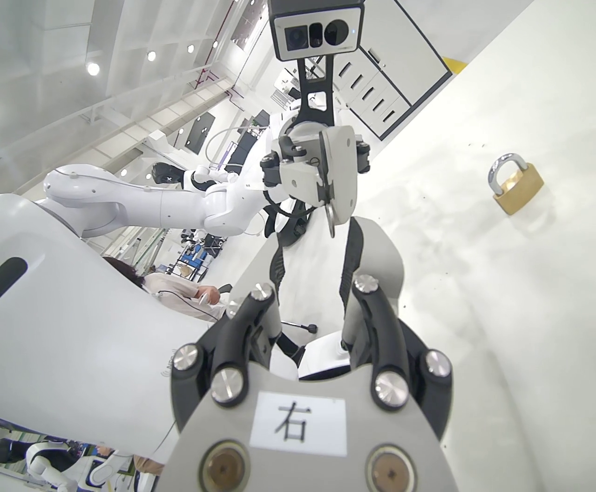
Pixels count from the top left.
What is the direct line distance between the point at (457,345) and the brass padlock at (515,184)? I need it in centimetres.

16.6 cm.

What is the direct line distance between the point at (452,94) and the point at (396,194)? I need it in centimetres.

22.1 cm.

What is the direct line distance between the point at (286,58) and the point at (77,208)? I need it in centimetres.

46.1 cm.

What is the direct line distance between the point at (544,221) and the point at (111,103)? I need it in centimetres.

529.7 cm.

which one closer to camera, the brass padlock at (515,184) or the point at (111,103)?

The brass padlock at (515,184).

What's the camera depth reading for the point at (286,58)? I need it in centimetres.

16.1 cm.

